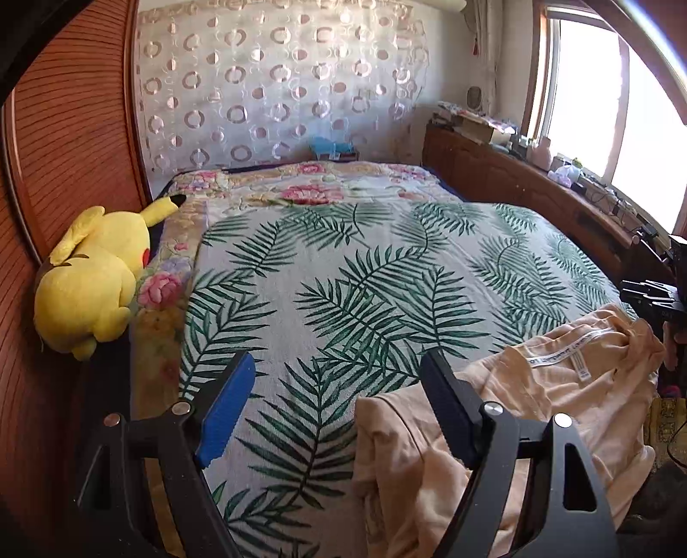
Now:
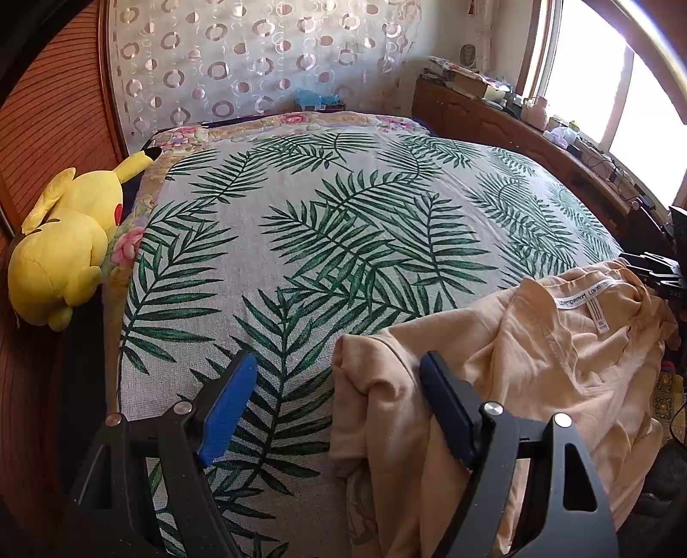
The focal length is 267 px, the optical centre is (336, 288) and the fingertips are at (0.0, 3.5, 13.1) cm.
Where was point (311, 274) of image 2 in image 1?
[338, 346]
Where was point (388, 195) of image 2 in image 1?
[400, 271]
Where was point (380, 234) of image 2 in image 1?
[393, 310]
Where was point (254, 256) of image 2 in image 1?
[292, 329]
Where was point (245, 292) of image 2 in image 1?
[287, 360]
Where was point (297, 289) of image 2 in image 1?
[328, 359]
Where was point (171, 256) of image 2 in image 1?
[219, 323]
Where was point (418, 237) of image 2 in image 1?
[424, 312]
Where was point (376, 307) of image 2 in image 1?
[389, 373]
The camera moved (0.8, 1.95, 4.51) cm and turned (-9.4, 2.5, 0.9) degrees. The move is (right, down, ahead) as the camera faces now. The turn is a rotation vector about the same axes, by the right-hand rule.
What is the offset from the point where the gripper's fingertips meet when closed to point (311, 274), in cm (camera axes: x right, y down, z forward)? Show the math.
In image 1: (338, 346)
Lens distortion: too large to triangulate
Depth ≈ 15.6 cm
Right of the camera = (x - centre x) * depth / focal length = (311 - 336) * 15.6 / 267 = -1.5 cm
Down from the camera = (y - centre y) * depth / focal length = (274 - 288) * 15.6 / 267 = -0.8 cm
Offset = (right, down, depth) - fingertips = (-1.5, -0.8, 15.6) - (0.0, 3.5, 13.1) = (-1.5, -4.3, 2.5) cm
Would closing now pinch that exact spot? no
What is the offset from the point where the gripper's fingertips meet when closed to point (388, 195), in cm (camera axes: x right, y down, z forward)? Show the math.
In image 1: (400, 271)
Lens distortion: too large to triangulate
Depth ≈ 21.8 cm
Right of the camera ≈ 4.5 cm
Down from the camera ≈ -8.1 cm
Offset = (right, down, depth) - fingertips = (4.5, -8.1, 21.8) - (0.0, 3.5, 13.1) = (4.5, -11.6, 8.7) cm
Would closing now pinch that exact spot? no
